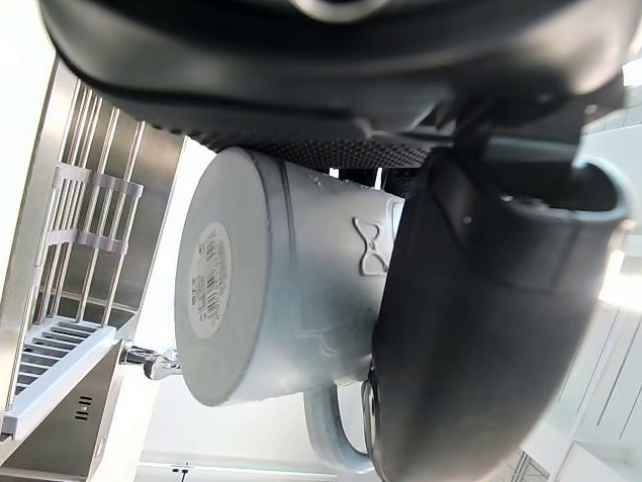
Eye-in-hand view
- What's the depth of the spot at pixel column 560, row 261 in this frame? I need it in metres. A rough figure will do. Just the number.
= 0.04
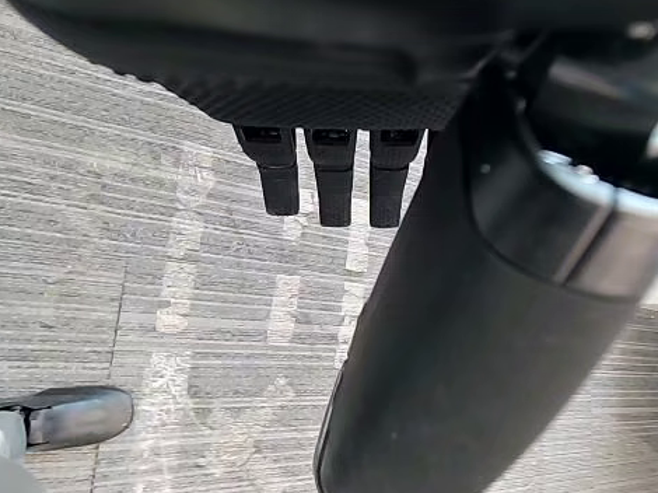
- What's the depth of the spot at pixel column 640, row 413 in this frame? I need it in metres. A rough figure will do. Just the number.
= 1.02
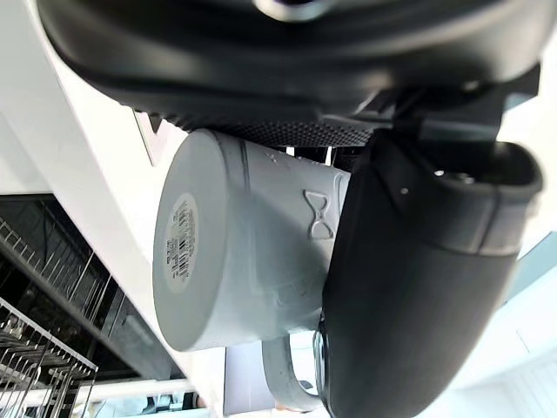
- What's the depth of the spot at pixel column 60, row 154 in this frame? I need it in metres. A rough figure will do. Just the number.
= 0.17
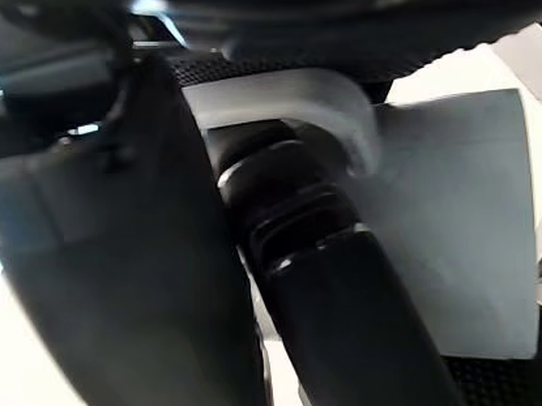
- What's the depth of the spot at pixel column 276, row 285 in this frame? I need it in metres. A rough figure will do. Just the number.
= 0.07
